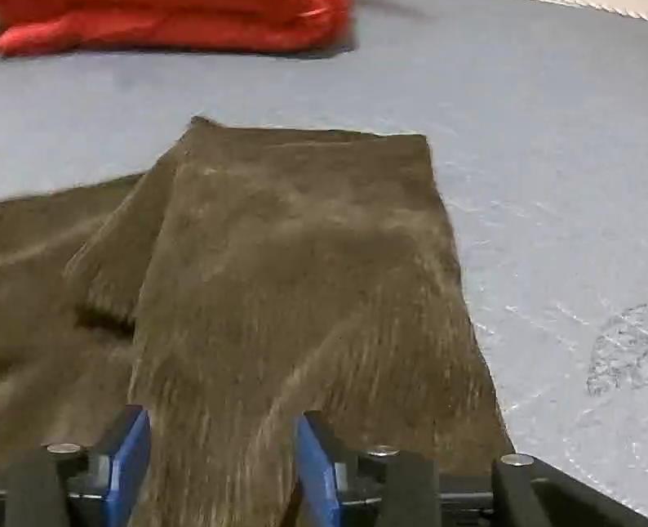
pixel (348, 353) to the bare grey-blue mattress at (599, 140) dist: 19.6 in
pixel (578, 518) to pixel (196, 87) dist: 29.4 in
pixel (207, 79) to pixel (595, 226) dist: 20.2 in
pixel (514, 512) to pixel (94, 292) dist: 14.8 in
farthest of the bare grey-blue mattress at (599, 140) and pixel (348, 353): the bare grey-blue mattress at (599, 140)
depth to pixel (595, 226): 20.9 in
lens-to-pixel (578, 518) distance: 3.1 in
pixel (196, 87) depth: 29.5 in
